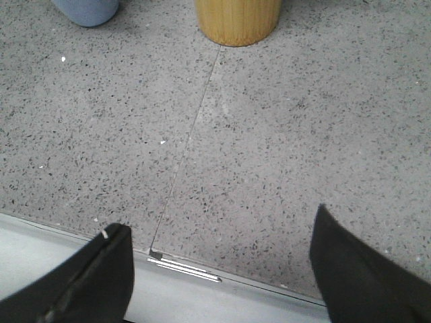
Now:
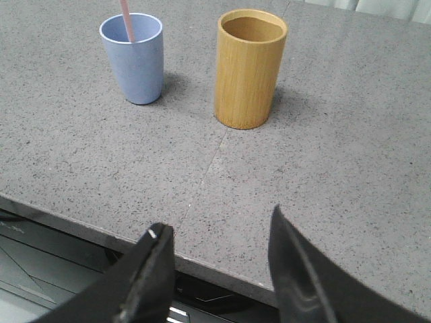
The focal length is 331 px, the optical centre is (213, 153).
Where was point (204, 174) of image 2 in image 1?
[191, 126]
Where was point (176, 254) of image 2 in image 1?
[161, 252]
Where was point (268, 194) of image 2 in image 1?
[285, 146]
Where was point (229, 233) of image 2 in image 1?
[233, 214]
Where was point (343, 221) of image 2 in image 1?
[399, 176]
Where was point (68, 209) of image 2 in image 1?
[12, 201]
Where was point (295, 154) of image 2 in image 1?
[322, 75]
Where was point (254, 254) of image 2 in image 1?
[271, 241]
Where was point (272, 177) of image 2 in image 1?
[290, 117]
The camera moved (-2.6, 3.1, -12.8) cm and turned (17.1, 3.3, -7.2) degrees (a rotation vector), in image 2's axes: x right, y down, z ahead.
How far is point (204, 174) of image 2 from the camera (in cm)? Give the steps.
Same point in image 1: (191, 126)
Lens distortion: small
Without the rotation = (191, 126) rotated by (-17.1, -3.3, 7.2) degrees = (168, 222)
Shift in y = 222 - 174 = 48 px
Pixels from centre = 222 - 153 = 69 px
Depth = (focal length * move down - pixels from centre * move ahead) / shift = (331 * 3.1 - 69 * (-12.8)) / 48 = (1026.1 - (-883.2)) / 48 = 1909.3 / 48 = 39.8 cm
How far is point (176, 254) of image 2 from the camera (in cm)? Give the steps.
Same point in image 1: (161, 252)
Lens distortion: small
Without the rotation = (161, 252) rotated by (-17.1, -3.3, 7.2) degrees = (111, 366)
Shift in y = 366 - 254 = 112 px
Pixels from centre = 366 - 153 = 213 px
Depth = (focal length * move down - pixels from centre * move ahead) / shift = (331 * 3.1 - 213 * (-12.8)) / 112 = (1026.1 - (-2726.4)) / 112 = 3752.5 / 112 = 33.5 cm
